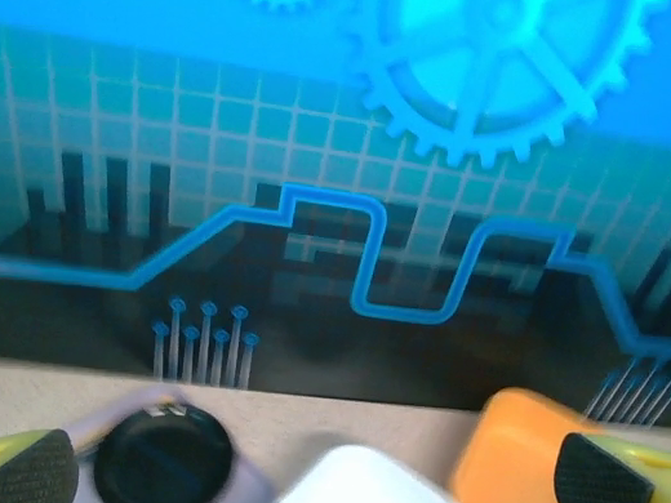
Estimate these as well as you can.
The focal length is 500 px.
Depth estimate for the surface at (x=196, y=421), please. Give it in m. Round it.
0.56 meters
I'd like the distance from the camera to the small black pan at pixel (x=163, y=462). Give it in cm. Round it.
52 centimeters
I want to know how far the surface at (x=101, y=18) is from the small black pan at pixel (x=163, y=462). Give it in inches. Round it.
17 inches
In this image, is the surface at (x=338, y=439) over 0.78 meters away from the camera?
no
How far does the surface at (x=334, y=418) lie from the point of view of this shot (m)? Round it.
0.64 meters
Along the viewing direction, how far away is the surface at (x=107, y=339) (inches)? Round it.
24 inches
